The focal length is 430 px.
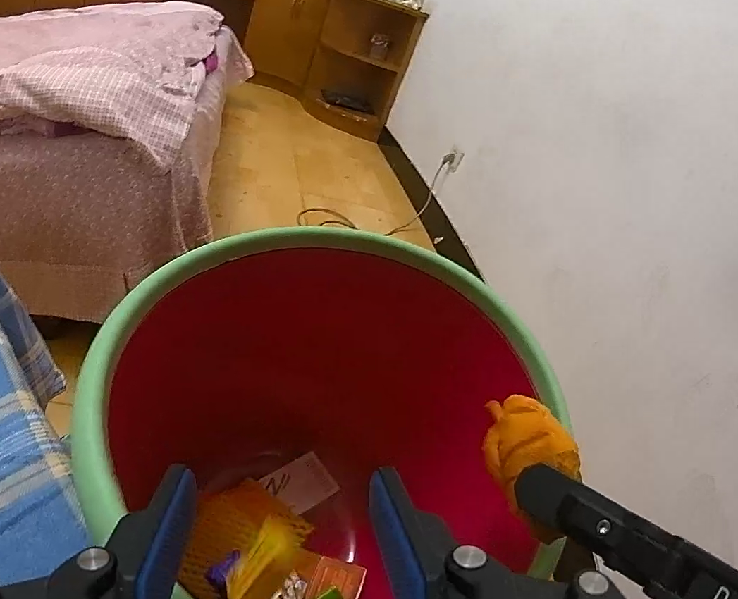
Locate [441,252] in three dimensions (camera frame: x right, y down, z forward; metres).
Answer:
(0.268, -0.174, 1.575)

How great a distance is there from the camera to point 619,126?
0.854 meters

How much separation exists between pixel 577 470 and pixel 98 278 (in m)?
0.716

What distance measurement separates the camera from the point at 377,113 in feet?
7.602

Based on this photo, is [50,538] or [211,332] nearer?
[50,538]

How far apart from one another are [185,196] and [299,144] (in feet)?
4.778

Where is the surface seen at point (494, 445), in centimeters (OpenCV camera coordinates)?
(5.2, 5.6, 16.1)

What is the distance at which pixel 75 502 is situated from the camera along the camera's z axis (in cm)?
12.2

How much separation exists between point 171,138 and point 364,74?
205.6 centimetres

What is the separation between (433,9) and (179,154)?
184.8cm

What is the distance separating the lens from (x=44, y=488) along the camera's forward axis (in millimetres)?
119

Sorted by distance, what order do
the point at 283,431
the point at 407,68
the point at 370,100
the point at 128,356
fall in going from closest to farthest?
the point at 128,356 → the point at 283,431 → the point at 407,68 → the point at 370,100

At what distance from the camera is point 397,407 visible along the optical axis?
0.327m

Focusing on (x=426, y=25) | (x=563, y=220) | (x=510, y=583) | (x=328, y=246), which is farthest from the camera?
(x=426, y=25)

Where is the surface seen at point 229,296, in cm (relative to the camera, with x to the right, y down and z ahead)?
(-7.9, -0.3, 23.7)

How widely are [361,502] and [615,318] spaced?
74.8cm

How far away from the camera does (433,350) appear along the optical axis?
0.955 ft

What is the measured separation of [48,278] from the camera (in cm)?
59.0

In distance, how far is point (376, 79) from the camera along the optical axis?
2.292 m

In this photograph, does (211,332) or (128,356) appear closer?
(128,356)

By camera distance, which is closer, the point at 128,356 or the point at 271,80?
the point at 128,356

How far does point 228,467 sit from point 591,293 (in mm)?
891

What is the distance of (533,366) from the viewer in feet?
0.791
